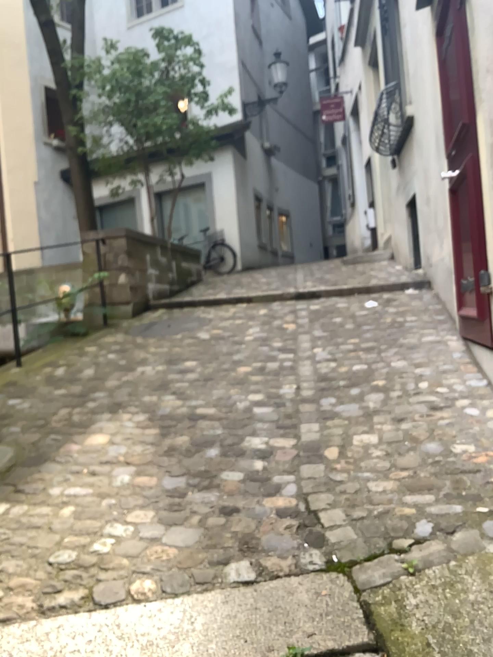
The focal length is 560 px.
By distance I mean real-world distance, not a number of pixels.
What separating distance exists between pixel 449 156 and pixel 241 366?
1.63 metres

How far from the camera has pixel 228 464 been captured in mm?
2189

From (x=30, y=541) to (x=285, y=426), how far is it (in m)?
1.15

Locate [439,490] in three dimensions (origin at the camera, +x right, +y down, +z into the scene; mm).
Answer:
(626, 546, 1796)

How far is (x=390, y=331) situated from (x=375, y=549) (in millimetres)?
2400

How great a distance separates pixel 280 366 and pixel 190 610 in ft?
6.60

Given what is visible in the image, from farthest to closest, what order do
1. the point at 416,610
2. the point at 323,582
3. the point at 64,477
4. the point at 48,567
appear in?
1. the point at 64,477
2. the point at 48,567
3. the point at 323,582
4. the point at 416,610

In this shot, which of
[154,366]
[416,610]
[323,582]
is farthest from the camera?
[154,366]

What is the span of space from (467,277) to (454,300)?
35 cm

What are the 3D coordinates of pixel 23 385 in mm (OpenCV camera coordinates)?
(-1366, 391, 3414)

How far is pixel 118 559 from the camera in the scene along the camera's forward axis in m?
1.62

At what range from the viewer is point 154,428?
2.59 m

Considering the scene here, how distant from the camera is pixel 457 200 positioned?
2.83 metres

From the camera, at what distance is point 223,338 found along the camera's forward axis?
4098 millimetres

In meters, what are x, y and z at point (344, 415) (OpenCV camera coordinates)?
(0.45, 0.43, 2.51)

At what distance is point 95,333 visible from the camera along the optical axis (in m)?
4.78

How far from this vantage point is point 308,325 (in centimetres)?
428

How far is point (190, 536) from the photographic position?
1.72 metres

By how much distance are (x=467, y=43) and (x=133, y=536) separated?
2243 millimetres

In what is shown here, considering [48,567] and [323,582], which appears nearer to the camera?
[323,582]

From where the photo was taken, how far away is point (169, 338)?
4.23 meters

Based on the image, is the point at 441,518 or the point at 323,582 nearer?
the point at 323,582
